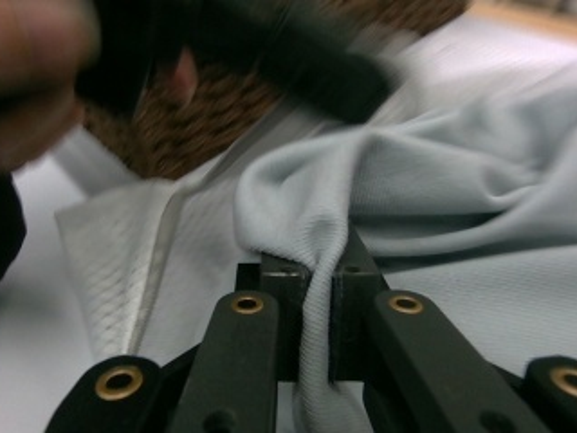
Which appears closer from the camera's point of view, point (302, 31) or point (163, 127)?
point (302, 31)

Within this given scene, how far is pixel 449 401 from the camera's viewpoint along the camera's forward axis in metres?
0.050

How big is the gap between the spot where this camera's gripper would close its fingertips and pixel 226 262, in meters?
0.096

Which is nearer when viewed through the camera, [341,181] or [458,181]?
[341,181]

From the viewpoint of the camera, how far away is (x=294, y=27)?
9.3cm

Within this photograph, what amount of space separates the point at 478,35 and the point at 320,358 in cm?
39.4

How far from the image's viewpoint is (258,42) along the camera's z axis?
0.302ft

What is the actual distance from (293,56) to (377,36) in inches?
10.01

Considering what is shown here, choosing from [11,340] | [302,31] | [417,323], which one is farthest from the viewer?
[11,340]

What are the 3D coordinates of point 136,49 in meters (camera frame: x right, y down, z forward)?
(-0.034, -0.037, 0.085)

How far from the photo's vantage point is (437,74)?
32.6 centimetres

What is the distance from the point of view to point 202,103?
0.771 ft

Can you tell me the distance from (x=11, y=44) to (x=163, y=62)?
0.096ft

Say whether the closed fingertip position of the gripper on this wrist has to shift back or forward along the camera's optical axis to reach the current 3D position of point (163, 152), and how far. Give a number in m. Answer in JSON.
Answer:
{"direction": "forward", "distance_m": 0.118}

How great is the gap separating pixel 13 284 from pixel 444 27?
0.408 m

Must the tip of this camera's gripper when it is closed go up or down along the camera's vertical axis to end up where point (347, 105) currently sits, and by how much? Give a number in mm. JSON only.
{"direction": "up", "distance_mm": 37}

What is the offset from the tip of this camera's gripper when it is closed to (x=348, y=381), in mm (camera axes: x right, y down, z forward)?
(9, 27, -32)

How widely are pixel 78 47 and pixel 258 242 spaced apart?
56mm

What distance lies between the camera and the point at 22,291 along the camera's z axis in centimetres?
19.2

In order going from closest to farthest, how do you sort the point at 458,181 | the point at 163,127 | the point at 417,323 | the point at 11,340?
the point at 417,323 → the point at 458,181 → the point at 11,340 → the point at 163,127

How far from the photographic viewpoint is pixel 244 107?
0.260 meters

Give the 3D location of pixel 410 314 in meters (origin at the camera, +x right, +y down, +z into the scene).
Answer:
(0.021, 0.017, 0.068)

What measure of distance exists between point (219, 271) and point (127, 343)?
0.055 meters

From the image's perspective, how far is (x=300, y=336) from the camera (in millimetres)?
79

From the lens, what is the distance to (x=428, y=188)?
136mm

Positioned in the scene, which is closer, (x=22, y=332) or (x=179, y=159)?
(x=22, y=332)

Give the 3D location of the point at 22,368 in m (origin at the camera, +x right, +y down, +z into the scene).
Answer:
(-0.118, 0.068, 0.167)
